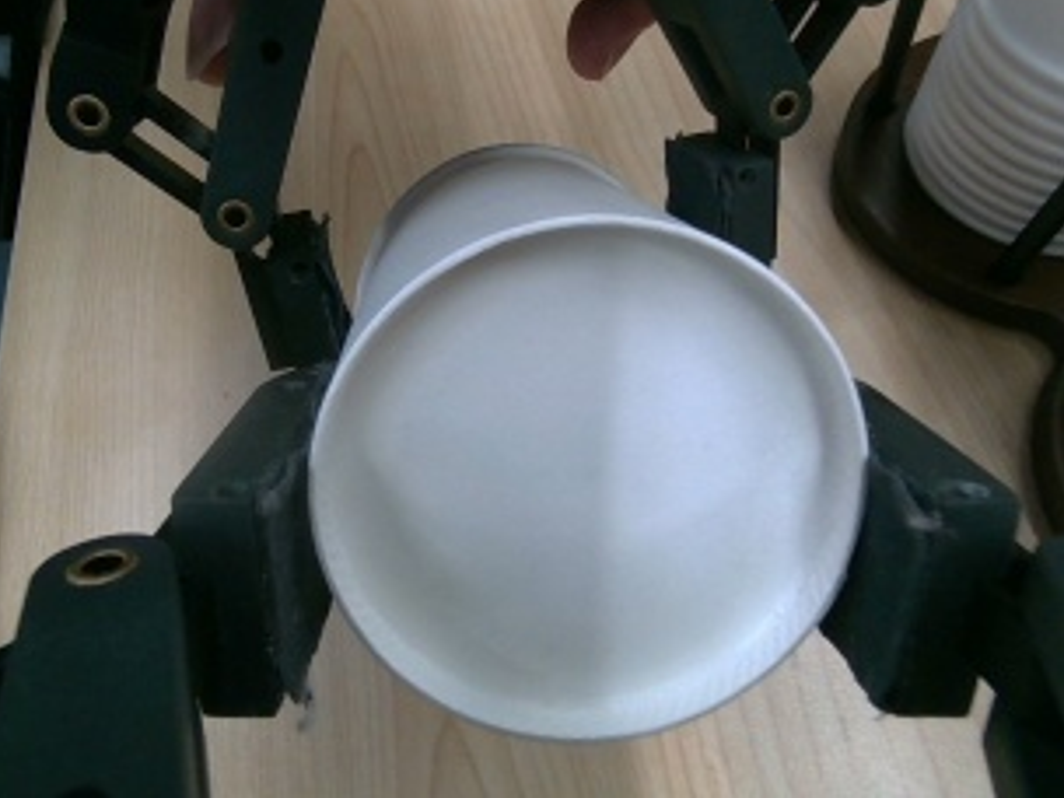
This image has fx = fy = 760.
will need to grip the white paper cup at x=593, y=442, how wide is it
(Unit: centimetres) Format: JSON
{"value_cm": 5.4}
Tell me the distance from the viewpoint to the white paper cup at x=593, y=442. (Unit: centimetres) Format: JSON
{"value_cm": 7.5}
